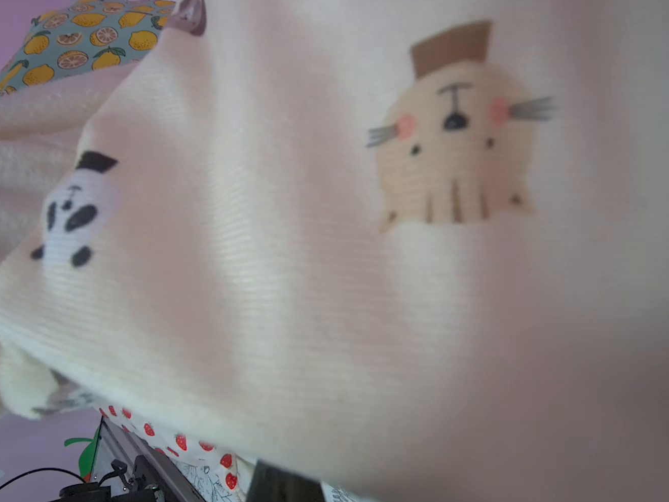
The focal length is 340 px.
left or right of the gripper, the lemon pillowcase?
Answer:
left
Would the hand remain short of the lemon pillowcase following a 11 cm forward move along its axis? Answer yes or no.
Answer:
yes
